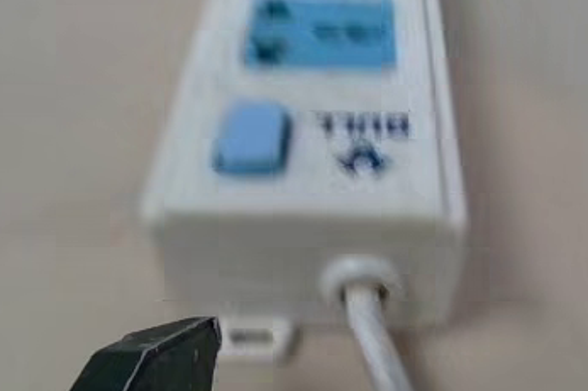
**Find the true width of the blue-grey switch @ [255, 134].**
1.3 cm

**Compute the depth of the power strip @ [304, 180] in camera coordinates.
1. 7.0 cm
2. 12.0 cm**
2.

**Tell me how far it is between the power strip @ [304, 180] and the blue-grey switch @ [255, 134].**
1.3 cm

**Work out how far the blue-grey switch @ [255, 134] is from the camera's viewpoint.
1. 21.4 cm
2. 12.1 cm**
2.

